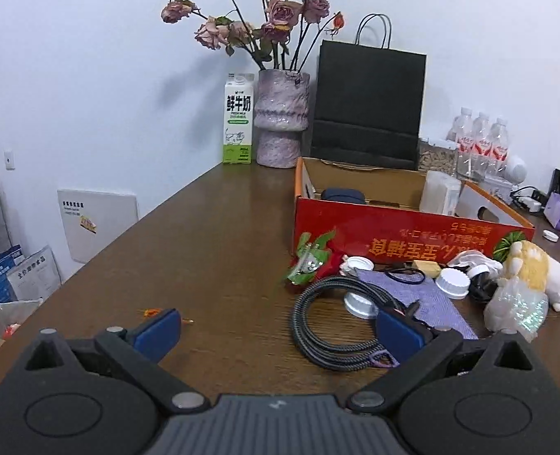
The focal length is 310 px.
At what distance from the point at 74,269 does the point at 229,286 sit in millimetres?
1294

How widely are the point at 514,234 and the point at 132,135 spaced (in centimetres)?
103.7

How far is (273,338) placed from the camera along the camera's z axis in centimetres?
23.8

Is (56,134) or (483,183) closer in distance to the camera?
(483,183)

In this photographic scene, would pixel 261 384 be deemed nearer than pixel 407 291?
Yes

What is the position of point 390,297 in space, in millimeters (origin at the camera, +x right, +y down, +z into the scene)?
(97, 60, 251)

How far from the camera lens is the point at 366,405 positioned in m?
0.057

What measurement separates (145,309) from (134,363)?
206 mm

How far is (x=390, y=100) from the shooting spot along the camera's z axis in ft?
2.133

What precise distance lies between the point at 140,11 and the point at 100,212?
29.36 inches

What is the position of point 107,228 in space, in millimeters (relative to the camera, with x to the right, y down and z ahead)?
(-668, 0, 1057)

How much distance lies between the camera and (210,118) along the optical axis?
0.850m

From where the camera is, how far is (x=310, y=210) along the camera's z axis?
1.074 feet

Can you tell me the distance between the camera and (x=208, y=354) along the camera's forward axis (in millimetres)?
216

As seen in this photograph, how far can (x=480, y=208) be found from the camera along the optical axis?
45.8 centimetres

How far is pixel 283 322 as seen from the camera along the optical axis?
0.257 m

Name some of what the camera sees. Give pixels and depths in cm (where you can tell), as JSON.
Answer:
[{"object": "yellow-and-white plush toy", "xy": [535, 267], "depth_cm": 25.6}, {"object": "coiled dark cable", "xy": [322, 321]}, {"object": "black paper bag", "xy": [368, 112], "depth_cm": 67.3}, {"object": "white container", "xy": [439, 198], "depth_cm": 45.6}, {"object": "dark blue case", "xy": [337, 195]}, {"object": "red cardboard box", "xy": [404, 230], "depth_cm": 32.6}]

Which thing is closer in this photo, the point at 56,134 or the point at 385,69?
the point at 385,69
